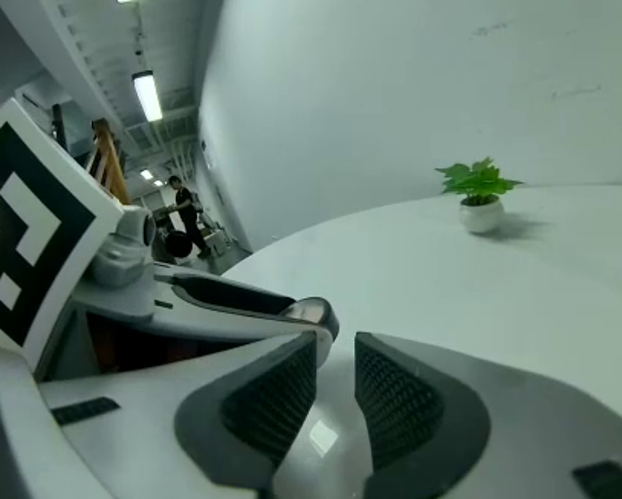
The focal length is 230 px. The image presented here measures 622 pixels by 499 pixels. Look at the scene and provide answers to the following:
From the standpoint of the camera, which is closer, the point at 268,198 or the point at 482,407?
the point at 482,407

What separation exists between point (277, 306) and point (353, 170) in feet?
2.29

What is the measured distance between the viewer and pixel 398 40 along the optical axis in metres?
0.40

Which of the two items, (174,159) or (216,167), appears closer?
(216,167)

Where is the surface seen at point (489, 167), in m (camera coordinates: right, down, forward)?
(0.240, -0.106, 0.244)

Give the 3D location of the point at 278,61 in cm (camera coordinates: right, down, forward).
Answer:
(-16.6, -82.7, 83.9)

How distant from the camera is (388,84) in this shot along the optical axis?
0.49 meters

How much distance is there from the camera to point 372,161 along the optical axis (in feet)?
2.22

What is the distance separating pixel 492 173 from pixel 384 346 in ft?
0.94

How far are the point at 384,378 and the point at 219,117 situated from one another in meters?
2.59

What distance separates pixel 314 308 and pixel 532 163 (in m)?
0.48

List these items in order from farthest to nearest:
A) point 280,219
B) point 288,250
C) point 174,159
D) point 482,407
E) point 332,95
point 174,159, point 280,219, point 332,95, point 288,250, point 482,407

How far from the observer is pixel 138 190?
4.26 m

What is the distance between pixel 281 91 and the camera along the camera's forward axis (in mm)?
925

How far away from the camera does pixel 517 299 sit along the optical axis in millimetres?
154

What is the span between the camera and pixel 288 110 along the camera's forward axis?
95.9 cm

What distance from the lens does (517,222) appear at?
252 mm

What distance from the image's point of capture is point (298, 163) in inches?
42.83

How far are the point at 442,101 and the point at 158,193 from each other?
5425mm

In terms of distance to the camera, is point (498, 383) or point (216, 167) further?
point (216, 167)

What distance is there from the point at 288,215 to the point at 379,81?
1.09 meters

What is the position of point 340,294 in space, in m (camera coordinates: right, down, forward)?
(0.035, 0.055, 0.280)

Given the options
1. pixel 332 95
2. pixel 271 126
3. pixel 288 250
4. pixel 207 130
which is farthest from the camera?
pixel 207 130
